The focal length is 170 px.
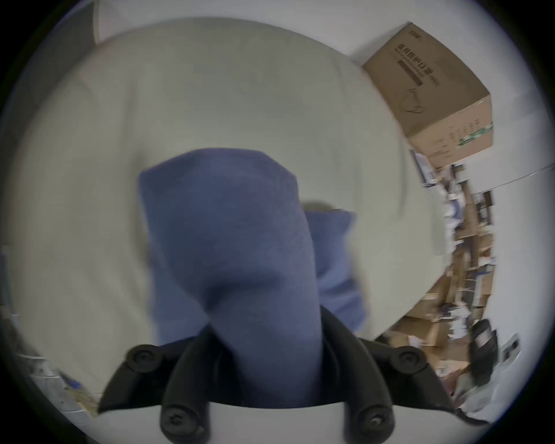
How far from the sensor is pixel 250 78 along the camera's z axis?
0.802 feet

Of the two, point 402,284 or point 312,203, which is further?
point 402,284

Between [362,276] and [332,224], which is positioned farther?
[362,276]

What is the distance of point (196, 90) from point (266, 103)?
4.93 inches

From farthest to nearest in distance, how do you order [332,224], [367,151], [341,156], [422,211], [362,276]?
[422,211] → [367,151] → [341,156] → [362,276] → [332,224]

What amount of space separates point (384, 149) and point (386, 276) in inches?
13.23

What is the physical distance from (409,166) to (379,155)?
9.16 inches

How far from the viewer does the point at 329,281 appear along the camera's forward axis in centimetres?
21.4

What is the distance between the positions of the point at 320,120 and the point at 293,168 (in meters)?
0.148

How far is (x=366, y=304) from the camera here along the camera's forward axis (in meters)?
0.251

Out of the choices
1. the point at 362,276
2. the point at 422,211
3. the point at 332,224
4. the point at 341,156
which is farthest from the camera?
the point at 422,211

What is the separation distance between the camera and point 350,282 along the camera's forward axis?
0.776 ft

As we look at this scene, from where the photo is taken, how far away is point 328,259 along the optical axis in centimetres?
21.2

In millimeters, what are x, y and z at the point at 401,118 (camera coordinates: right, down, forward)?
(557, -467, 506)

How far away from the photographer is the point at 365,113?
38.0cm

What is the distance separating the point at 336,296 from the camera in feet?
0.720

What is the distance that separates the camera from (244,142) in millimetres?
212

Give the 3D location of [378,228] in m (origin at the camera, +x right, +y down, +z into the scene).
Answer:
(0.203, 0.012, 0.292)

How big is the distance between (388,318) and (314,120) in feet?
1.500

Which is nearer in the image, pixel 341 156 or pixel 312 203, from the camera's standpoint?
pixel 312 203

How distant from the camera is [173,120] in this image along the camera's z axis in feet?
0.583

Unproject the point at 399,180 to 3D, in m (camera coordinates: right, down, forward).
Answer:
(0.345, -0.118, 0.375)

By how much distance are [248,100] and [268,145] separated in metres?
0.103
